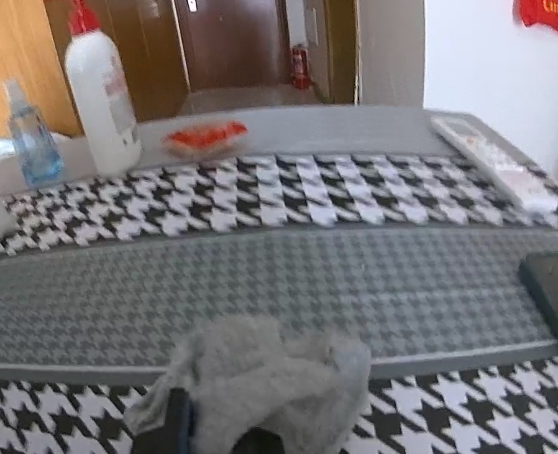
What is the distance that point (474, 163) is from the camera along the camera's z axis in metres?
0.332

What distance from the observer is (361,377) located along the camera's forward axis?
0.137 metres

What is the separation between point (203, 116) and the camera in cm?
46.1

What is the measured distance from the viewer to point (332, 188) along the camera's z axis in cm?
29.4

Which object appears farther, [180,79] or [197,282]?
[180,79]

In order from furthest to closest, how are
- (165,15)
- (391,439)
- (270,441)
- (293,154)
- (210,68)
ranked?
(210,68)
(165,15)
(293,154)
(391,439)
(270,441)

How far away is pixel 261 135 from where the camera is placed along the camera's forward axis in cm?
39.3

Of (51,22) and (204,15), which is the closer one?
(51,22)

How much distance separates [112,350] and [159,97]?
2581 millimetres

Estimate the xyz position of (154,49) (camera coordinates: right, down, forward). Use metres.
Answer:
(-0.796, -1.288, 2.385)

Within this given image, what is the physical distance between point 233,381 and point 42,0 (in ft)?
4.694

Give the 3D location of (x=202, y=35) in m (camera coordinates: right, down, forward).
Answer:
(-0.618, -1.830, 3.217)

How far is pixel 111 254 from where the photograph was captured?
0.235 meters

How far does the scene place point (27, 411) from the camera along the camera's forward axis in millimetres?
135

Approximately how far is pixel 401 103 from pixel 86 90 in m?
1.320

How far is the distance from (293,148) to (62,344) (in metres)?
0.266

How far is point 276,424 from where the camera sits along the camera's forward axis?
9.7cm

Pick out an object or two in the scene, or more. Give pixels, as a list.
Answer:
- crumpled grey cloth (267, 369)
